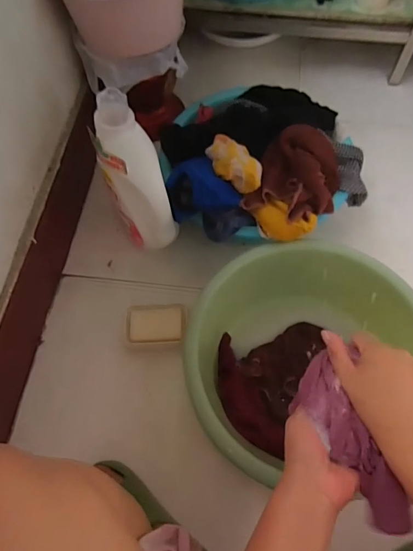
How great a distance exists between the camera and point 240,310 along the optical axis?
2.281ft

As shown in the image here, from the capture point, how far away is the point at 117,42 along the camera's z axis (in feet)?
2.377

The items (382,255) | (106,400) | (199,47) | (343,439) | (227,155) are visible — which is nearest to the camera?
(343,439)

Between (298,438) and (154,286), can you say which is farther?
(154,286)

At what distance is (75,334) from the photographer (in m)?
0.746

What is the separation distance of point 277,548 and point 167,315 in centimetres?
43.5

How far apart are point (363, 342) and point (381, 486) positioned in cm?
13.4

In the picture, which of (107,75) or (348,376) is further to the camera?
(107,75)

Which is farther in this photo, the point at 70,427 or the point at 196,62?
the point at 196,62

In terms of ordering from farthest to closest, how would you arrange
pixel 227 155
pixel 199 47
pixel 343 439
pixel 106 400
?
1. pixel 199 47
2. pixel 106 400
3. pixel 227 155
4. pixel 343 439

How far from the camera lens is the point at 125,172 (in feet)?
1.977

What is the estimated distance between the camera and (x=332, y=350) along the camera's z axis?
424 mm

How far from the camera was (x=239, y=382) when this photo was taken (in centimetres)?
64.3

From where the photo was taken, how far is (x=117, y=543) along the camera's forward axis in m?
0.301

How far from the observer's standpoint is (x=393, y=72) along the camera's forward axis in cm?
98.2

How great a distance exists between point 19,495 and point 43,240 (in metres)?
0.526

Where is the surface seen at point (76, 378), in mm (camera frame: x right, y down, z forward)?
(-238, 190, 719)

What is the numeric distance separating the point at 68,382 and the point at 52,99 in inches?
20.78

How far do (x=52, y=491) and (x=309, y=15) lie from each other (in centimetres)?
104.0

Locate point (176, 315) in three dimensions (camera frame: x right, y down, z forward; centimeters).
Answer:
(-5.5, 7.3, 71.7)

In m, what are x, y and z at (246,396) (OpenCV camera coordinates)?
(0.065, 0.197, 0.636)

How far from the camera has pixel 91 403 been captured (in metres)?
0.701

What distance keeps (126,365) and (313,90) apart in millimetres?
818
